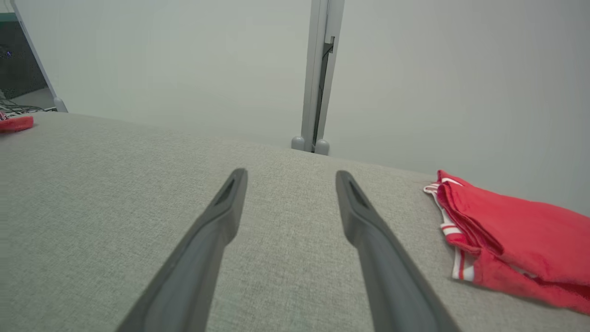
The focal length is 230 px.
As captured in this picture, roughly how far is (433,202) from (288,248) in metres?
0.190

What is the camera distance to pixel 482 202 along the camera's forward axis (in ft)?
0.755

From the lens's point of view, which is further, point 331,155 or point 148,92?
point 148,92

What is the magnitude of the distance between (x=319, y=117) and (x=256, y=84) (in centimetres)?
18.8

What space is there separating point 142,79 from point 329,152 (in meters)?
0.607

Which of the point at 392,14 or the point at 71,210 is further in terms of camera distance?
the point at 392,14

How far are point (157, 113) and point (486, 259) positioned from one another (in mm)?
852

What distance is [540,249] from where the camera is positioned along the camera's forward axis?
174 mm

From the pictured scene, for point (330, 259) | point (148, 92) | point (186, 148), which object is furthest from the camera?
point (148, 92)

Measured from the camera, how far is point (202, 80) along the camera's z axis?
62.3 centimetres

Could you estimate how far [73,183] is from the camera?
24.6 centimetres

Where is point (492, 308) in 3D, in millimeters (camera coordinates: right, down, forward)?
(153, 111, 163)

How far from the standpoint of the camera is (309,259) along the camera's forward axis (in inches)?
7.39

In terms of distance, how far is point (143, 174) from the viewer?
10.55 inches

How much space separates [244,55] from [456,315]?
0.598 meters

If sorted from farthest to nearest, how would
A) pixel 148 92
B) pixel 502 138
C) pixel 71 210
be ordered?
pixel 148 92 > pixel 502 138 > pixel 71 210

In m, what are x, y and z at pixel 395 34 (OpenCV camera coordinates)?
(0.208, -0.263, 0.451)

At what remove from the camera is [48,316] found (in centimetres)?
14.0

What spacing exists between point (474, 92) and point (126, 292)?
0.639 meters

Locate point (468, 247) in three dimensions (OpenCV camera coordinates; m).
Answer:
(0.147, 0.070, 0.183)

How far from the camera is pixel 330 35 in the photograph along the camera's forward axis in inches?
19.23

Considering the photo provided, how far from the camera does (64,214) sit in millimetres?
209

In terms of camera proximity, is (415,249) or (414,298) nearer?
(414,298)
